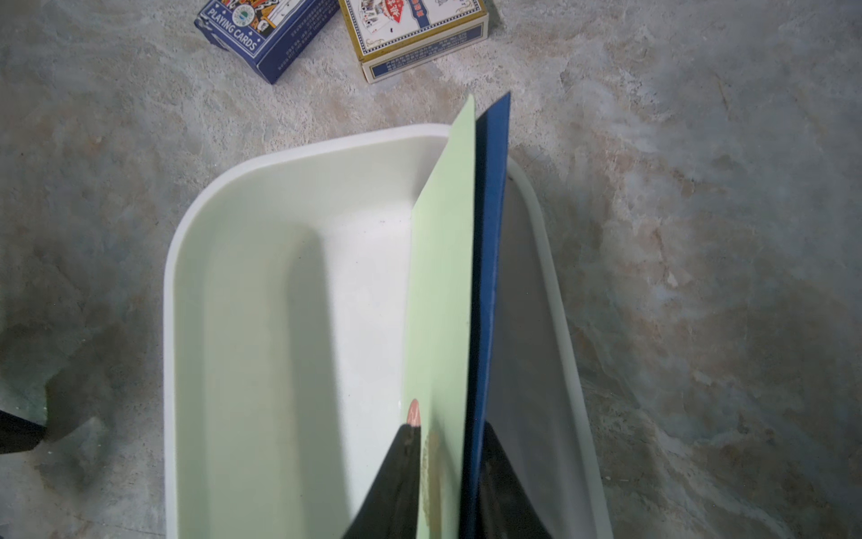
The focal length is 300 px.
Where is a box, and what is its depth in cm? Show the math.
Location: (402, 32)
Endpoints: (352, 41), (478, 41)
Span in pixels = 478 - 352 = 126 px
Physical span ≈ 8.4 cm
Distance = focal length · physical span / span in pixels = 300 · 8.4 / 126 = 20.0 cm
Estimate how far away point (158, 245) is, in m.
0.202
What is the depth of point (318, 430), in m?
0.180
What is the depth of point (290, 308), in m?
0.189
